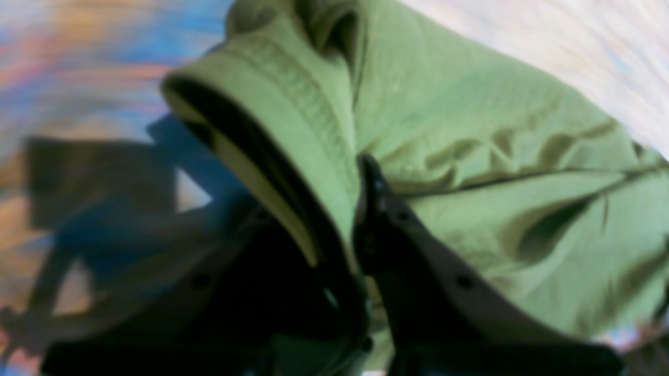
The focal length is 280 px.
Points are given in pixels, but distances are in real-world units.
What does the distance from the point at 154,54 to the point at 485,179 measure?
0.16 metres

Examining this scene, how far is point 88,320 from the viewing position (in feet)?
0.33

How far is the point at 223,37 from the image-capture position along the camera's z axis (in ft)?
0.34

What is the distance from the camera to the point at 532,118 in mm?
165

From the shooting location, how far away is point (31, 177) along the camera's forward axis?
9.3 centimetres

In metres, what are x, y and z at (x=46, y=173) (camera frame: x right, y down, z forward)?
(-0.099, -0.006, 0.094)

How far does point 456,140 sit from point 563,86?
0.09 metres

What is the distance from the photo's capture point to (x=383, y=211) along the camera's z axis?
0.293ft

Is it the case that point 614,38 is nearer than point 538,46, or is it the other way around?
point 538,46

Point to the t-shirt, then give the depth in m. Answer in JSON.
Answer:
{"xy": [471, 130], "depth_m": 0.149}

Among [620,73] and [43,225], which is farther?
[620,73]

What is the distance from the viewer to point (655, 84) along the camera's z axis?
0.24m

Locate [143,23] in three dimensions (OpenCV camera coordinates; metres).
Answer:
(-0.067, -0.057, 0.096)

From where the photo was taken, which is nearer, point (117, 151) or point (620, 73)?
point (117, 151)

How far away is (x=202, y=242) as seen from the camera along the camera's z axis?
109mm

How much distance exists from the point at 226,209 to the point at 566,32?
0.23 meters

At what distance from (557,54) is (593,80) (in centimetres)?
4.6

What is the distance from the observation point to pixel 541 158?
0.17 metres
